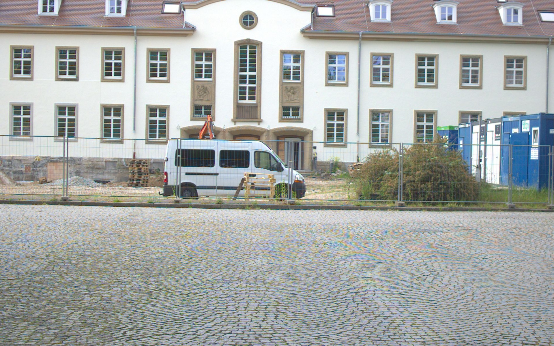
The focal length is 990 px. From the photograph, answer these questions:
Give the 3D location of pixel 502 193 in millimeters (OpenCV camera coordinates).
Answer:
(7574, 811, 32976)

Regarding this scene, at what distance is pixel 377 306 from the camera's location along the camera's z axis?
32.8 ft

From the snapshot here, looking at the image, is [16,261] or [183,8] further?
[183,8]

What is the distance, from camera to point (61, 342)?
8.10 m

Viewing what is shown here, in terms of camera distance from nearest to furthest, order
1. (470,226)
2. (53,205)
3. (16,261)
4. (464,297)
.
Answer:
(464,297)
(16,261)
(470,226)
(53,205)

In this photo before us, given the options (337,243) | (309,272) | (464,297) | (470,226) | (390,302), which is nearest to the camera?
(390,302)

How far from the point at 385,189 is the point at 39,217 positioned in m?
14.1

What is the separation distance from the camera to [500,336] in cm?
862

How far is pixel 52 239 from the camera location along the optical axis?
1686 centimetres

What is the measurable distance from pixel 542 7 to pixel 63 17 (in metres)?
32.3

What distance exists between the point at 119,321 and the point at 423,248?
847 centimetres

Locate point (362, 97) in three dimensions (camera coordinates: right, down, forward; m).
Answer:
(5.76, -4.71, 65.14)

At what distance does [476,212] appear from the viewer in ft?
87.3

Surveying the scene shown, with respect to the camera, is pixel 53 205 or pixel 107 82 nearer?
pixel 53 205

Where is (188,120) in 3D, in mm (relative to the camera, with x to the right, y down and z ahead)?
(-5677, -3172, 64957)

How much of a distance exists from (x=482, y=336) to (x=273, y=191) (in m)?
25.1

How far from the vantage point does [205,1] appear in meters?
64.8

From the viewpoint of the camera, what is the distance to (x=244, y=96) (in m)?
65.0

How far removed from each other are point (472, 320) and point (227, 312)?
2323mm

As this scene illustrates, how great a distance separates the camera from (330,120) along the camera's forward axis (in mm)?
65122

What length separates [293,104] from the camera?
65.2 metres

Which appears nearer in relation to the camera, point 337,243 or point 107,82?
point 337,243

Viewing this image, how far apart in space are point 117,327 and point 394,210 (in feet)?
60.1
